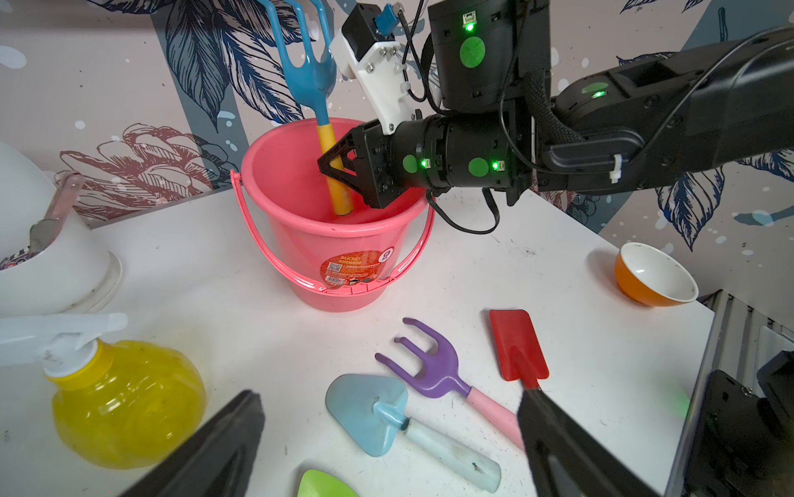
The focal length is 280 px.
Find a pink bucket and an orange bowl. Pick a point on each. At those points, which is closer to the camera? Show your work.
Pink bucket: at (340, 266), depth ≈ 30.2 cm
Orange bowl: at (668, 283), depth ≈ 48.0 cm
Compare the depths: 30.2 < 48.0
Closer: pink bucket
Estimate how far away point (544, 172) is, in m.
0.185
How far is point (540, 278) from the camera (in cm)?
49.4
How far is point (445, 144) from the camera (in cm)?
22.1
